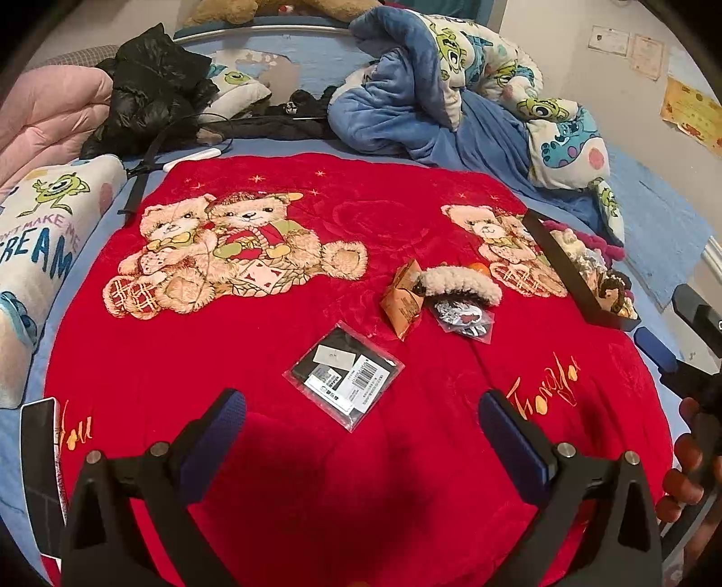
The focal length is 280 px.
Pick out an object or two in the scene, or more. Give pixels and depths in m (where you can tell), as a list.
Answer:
- red teddy-bear blanket [253,474]: 0.162 m
- clear sleeve [465,316]
- clear plastic packet [344,376]
- crumpled orange-brown wrapper [403,298]: 0.268 m
- phone [39,470]
- fluffy cream hair clip [465,282]: 0.295 m

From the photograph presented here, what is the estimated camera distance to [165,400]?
0.584 ft

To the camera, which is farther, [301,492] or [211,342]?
[211,342]

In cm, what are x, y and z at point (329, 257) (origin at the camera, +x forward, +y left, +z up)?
(34.5, 4.1, 6.4)

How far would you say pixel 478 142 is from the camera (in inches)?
28.79

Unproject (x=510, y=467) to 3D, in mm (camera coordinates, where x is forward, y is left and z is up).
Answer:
(75, -52, -56)

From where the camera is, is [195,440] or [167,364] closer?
[195,440]

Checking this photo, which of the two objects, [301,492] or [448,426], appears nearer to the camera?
[301,492]

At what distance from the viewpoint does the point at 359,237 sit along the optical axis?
1.285ft

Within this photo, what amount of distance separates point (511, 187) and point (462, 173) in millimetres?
226

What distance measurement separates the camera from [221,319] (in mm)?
244

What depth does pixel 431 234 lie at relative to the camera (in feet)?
1.436

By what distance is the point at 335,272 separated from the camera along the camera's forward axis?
0.328m

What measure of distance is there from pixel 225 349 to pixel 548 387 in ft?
1.116

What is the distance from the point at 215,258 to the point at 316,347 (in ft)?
0.587

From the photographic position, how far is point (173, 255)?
29.2 cm

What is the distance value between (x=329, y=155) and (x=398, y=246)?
1.179 feet

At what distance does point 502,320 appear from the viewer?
316 millimetres
